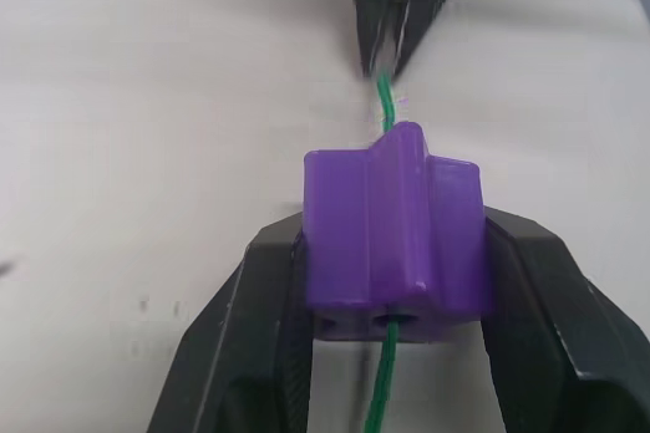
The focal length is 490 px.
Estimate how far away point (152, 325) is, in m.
0.088
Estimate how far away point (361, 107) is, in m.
0.120
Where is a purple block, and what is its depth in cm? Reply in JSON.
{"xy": [394, 212], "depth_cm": 7.7}
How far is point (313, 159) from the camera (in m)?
0.088
